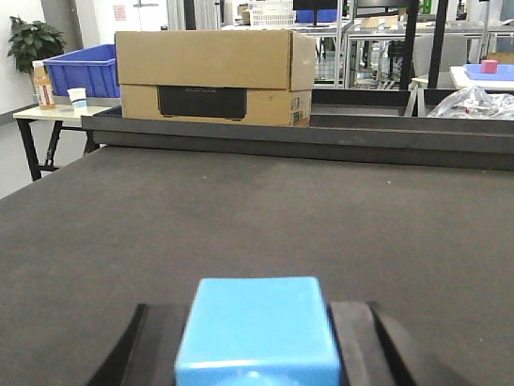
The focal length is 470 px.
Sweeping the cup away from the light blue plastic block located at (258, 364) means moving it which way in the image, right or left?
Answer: left
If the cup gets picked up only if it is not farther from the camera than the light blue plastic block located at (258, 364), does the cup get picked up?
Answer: no
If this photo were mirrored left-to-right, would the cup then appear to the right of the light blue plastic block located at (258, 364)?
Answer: yes
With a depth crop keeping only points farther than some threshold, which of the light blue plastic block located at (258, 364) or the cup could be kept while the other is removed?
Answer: the cup
